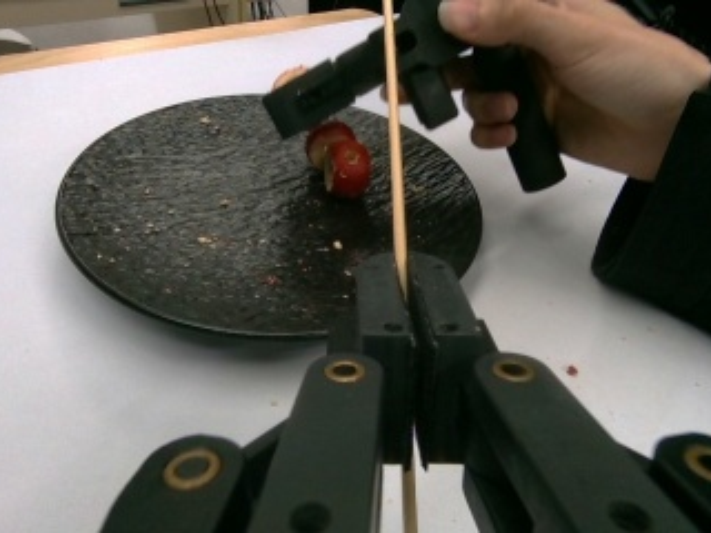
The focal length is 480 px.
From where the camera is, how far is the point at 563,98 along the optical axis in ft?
0.800

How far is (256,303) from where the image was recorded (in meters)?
0.195

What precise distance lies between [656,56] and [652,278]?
0.332 ft

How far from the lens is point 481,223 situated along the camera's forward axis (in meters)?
0.244

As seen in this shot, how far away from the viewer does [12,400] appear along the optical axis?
0.554 feet

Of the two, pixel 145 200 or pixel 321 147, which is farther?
pixel 321 147

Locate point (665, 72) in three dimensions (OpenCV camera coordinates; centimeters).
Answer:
(13.0, -8.1, 20.1)

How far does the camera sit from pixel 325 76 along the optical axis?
22.2 cm

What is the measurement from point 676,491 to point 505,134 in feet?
0.727

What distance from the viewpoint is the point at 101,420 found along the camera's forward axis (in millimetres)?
168

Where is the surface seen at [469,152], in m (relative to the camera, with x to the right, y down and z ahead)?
(0.083, -0.083, 0.351)

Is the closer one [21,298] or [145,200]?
[21,298]

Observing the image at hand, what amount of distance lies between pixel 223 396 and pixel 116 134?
169 millimetres

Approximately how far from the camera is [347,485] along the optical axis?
0.051 m

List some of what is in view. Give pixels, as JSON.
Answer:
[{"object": "stick", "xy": [394, 134]}]

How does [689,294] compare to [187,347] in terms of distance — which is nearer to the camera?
[187,347]

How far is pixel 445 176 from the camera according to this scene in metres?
0.278

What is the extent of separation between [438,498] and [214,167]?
20.3 centimetres
